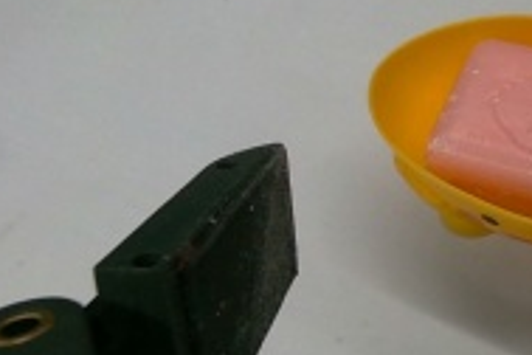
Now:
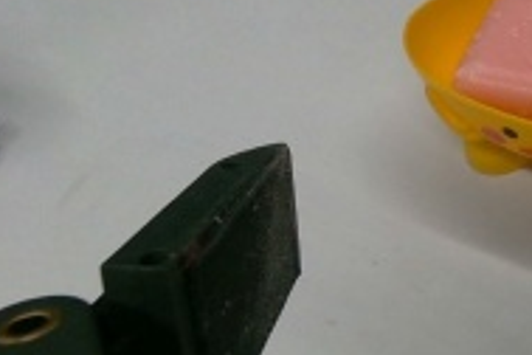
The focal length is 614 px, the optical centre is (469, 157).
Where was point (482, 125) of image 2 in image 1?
[459, 206]
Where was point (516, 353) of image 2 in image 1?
out of view
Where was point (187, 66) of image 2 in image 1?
[127, 92]
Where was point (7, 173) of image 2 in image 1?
out of view
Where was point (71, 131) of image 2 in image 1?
out of view
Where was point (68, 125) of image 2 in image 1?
out of view
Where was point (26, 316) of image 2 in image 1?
on the gripper
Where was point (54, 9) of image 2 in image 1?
out of view
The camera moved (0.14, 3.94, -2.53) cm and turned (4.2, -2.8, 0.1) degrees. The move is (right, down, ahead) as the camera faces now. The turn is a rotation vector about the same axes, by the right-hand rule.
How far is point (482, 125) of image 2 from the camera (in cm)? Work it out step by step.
Same point in image 1: (459, 206)
Lens distortion: small
Without the rotation = (459, 206) rotated by (-4.2, 2.8, -0.1) degrees = (489, 252)
Disparity in y = 252 - 125 = 127 px
Pixels from centre = 252 - 157 = 95 px
Depth = (focal length * move down - pixels from centre * move ahead) / disparity = (614 * 3.94 - 95 * (-2.53)) / 127 = (2419.16 - (-240.35)) / 127 = 2659.51 / 127 = 20.9 cm
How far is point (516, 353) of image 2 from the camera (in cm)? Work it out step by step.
Same point in image 1: out of view, so can't triangulate
Estimated depth ≈ 20.9 cm
